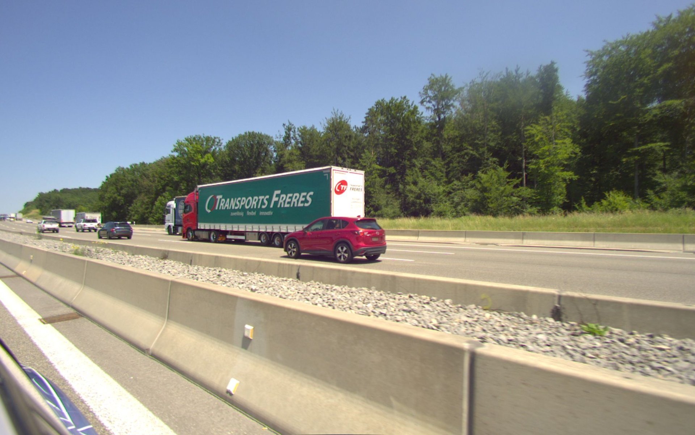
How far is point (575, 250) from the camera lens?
18.3m

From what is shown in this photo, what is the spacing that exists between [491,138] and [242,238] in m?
47.5

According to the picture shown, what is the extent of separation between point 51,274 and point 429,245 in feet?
31.0

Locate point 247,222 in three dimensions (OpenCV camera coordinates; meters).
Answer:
(-5.82, 0.38, 22.20)

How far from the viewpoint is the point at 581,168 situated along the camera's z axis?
6247 centimetres

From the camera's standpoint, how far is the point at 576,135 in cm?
5714

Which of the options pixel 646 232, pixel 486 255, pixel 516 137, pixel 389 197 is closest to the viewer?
pixel 486 255

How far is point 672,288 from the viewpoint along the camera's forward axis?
300 inches

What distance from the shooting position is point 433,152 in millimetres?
71796

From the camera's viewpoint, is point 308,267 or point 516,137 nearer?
point 308,267

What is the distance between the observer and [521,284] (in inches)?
324

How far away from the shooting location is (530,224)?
3062 centimetres

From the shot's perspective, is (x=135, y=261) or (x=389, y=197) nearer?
(x=135, y=261)

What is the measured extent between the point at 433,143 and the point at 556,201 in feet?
110

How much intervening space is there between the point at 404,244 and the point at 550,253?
29.4 feet

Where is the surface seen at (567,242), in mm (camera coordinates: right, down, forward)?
(12404, 1391, 19881)

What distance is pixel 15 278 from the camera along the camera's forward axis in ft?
31.9

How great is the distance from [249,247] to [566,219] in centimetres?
2495

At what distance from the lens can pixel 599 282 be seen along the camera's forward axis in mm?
8554

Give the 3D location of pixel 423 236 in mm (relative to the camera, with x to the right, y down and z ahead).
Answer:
(2409, 592, 10709)

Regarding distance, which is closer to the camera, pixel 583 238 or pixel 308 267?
pixel 308 267

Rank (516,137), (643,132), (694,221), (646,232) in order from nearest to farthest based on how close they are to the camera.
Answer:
1. (646,232)
2. (694,221)
3. (643,132)
4. (516,137)

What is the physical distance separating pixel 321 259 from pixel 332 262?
4.39ft
